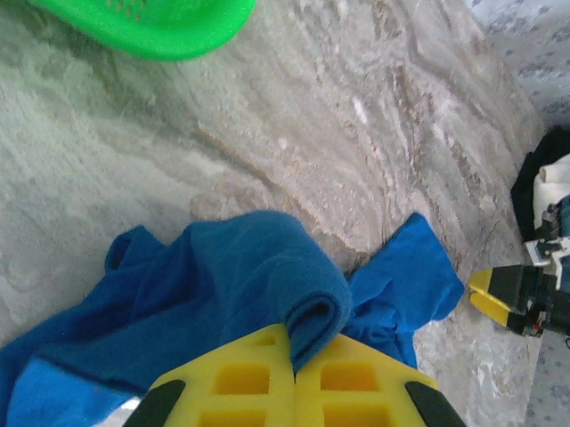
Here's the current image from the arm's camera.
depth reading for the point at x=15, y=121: 224 millimetres
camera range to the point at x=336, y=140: 379 millimetres
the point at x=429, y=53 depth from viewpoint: 464 millimetres
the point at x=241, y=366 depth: 71 millimetres
